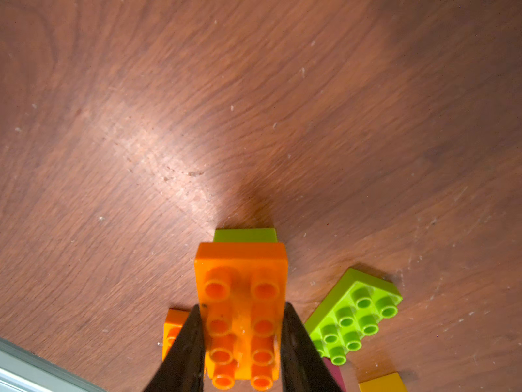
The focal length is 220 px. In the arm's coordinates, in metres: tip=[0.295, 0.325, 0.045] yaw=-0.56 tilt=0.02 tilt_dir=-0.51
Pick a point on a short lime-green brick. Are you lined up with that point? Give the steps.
Short lime-green brick: at (244, 235)
Going straight down, the gripper lands at: (247, 317)
Offset right in the image ≈ -0.001 m
Offset up in the image ≈ 0.021 m
Image right, in the arm's axes = (cos(yaw), sin(yaw)) = (cos(-0.56), sin(-0.56)) = (0.847, -0.531)
Image up, in the arm's axes = (-sin(yaw), cos(yaw)) = (0.531, 0.847)
Move = offset right × image right + offset up × image up = -0.001 × (0.847, -0.531) + 0.021 × (0.531, 0.847) = (0.010, 0.018) m
New position = tip + move = (0.295, 0.325) + (0.010, 0.018) = (0.305, 0.343) m
Distance to move = √(0.010² + 0.018²) = 0.021 m
Lined up (within 0.02 m)? 0.021 ≥ 0.02, so no
